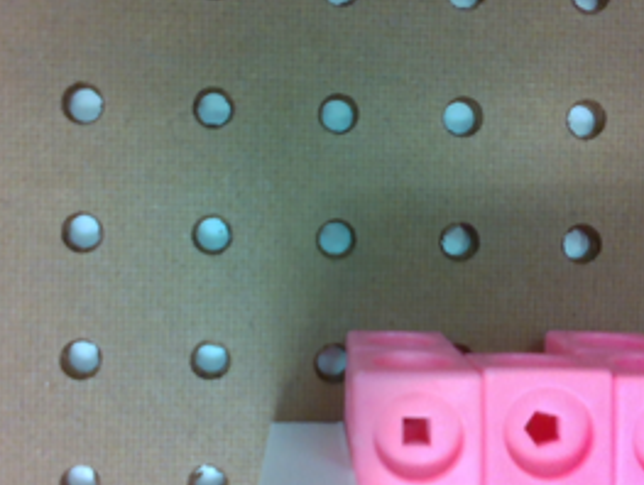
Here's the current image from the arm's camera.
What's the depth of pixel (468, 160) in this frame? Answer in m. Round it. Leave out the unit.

0.15

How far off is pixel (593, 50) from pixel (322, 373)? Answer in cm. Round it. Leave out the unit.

9

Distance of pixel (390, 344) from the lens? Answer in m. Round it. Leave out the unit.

0.14

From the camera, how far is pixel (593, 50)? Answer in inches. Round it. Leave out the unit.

6

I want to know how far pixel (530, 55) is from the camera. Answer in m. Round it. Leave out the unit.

0.15

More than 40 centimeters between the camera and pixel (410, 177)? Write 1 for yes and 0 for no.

0

